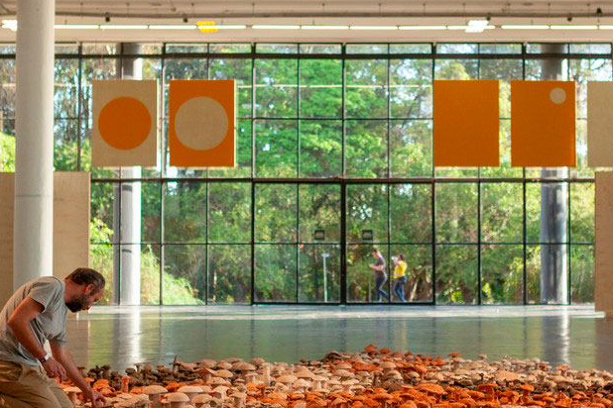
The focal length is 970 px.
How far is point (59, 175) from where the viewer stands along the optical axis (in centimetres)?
1982

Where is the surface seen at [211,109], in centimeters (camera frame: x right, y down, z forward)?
(-214, -214, 2207)

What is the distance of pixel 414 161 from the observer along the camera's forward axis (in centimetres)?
2459

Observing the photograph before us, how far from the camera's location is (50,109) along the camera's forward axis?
661 inches

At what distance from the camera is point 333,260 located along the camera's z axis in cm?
2454

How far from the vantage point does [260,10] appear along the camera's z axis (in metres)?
21.4

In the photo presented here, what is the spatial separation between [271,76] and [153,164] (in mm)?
4251

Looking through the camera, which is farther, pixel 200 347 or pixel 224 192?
pixel 224 192

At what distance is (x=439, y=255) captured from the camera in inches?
963

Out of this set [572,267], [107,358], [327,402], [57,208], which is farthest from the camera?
[572,267]

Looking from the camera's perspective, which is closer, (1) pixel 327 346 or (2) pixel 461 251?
(1) pixel 327 346

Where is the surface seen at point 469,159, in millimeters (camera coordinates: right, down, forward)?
(3643, -985, 21489)

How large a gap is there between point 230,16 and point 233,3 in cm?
50

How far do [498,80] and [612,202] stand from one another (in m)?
4.54

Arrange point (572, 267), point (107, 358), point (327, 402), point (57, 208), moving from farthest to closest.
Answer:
point (572, 267) > point (57, 208) > point (107, 358) > point (327, 402)

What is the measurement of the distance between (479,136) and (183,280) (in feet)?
27.3

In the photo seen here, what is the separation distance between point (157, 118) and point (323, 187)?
465cm

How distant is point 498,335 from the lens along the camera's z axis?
41.4 feet

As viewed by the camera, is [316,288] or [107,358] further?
[316,288]

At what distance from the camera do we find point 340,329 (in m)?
14.0

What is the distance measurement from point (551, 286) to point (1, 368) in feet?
66.2

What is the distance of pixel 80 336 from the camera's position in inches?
499

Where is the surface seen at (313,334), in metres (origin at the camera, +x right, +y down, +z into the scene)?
(0.10, 1.73, 12.80)
